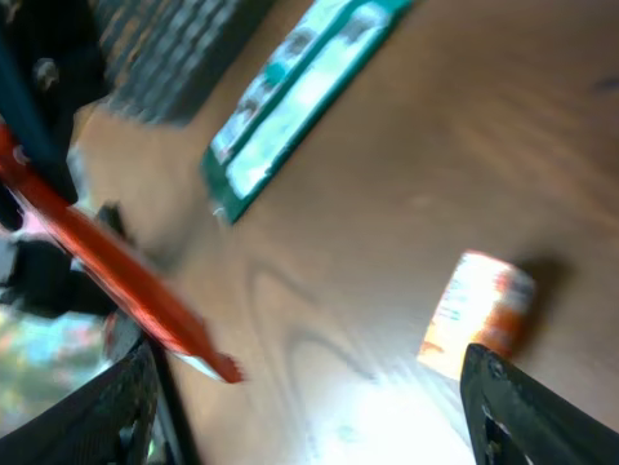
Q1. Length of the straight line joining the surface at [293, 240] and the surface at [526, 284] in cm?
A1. 22.2 cm

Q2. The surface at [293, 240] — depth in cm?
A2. 42.0 cm

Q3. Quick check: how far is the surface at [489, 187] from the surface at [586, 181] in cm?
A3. 6.0 cm

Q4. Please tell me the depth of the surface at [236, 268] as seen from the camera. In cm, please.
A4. 46.2 cm

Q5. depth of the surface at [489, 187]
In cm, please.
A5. 31.0 cm

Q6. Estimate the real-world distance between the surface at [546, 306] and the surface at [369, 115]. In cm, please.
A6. 23.1 cm

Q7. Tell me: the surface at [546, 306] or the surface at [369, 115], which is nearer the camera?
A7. the surface at [546, 306]

